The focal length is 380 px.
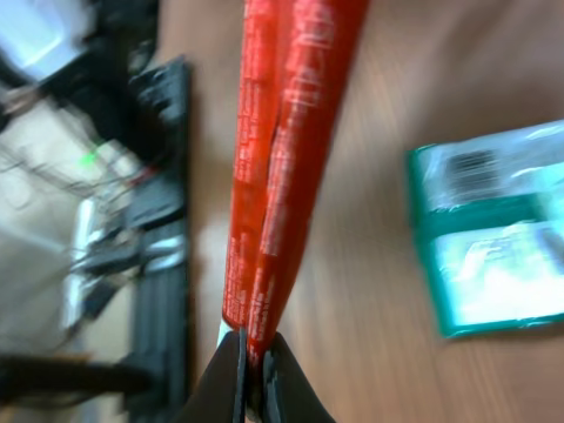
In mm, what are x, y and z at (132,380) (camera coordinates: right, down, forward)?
(-121, 136, 299)

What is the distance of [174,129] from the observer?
431 mm

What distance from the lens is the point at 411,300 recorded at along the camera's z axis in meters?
0.274

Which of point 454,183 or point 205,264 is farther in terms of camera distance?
point 205,264

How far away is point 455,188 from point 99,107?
0.939 ft

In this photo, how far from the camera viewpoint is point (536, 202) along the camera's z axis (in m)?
0.254

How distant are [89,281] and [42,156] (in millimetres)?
1860

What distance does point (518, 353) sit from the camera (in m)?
0.238

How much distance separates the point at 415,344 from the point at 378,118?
192 millimetres

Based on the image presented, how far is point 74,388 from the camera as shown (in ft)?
0.842

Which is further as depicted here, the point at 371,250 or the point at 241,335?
the point at 371,250

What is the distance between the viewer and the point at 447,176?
11.14 inches

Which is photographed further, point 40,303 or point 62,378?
point 40,303

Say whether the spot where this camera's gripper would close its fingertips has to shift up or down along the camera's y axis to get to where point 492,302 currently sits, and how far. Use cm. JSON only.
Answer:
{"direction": "down", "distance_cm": 2.1}

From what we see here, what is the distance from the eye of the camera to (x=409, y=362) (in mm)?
259

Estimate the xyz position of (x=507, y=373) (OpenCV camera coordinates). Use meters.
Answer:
(0.134, 0.096, 0.236)

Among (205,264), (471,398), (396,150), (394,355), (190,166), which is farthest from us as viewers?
(190,166)

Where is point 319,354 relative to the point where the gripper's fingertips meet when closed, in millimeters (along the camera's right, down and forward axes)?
(34, 71, 191)

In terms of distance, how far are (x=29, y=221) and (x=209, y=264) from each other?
1791mm

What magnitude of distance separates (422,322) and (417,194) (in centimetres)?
9.1

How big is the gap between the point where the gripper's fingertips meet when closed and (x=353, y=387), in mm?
201

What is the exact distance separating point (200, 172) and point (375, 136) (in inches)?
7.42

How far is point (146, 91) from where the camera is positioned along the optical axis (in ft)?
1.580

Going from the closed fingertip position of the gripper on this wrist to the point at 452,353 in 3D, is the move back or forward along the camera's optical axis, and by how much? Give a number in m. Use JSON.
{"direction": "forward", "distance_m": 0.157}

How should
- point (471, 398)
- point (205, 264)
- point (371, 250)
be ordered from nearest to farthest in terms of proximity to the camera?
1. point (471, 398)
2. point (371, 250)
3. point (205, 264)

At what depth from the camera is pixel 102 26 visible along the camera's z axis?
1.028 feet

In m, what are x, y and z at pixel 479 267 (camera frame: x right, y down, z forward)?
(0.126, 0.036, 0.252)
